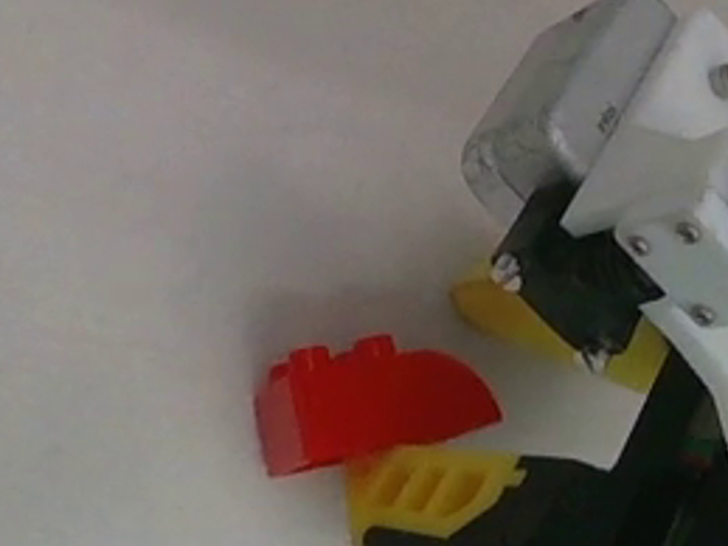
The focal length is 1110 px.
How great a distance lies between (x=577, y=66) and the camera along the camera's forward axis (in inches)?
6.51

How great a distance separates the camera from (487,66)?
0.979 feet

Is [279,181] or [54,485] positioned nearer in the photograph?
[54,485]

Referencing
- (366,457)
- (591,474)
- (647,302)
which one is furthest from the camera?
(366,457)

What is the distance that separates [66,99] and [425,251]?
0.10 metres

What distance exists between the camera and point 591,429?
1.001 feet

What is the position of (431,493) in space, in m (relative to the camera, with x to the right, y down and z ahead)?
(0.013, 0.044, 0.231)

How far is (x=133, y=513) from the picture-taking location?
25.9 centimetres

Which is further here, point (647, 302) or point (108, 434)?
point (108, 434)

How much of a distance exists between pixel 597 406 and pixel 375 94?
103mm

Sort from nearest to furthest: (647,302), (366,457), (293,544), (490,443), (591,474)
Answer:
(647,302), (591,474), (366,457), (293,544), (490,443)

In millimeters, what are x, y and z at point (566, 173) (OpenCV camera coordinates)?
(30, -15, 163)

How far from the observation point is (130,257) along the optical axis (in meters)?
0.26

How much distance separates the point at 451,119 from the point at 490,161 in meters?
0.12

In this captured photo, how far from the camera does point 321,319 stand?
277mm

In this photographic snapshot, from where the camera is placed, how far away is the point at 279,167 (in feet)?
0.90

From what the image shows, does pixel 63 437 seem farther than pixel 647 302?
Yes

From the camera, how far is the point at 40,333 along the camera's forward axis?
0.25 meters

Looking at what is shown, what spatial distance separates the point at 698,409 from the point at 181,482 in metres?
0.12

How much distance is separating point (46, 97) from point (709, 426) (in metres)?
0.16

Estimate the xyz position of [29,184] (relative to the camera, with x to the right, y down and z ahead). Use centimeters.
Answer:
(-7.7, -2.0, 25.1)

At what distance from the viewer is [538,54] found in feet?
0.60

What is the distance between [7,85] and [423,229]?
0.11 m
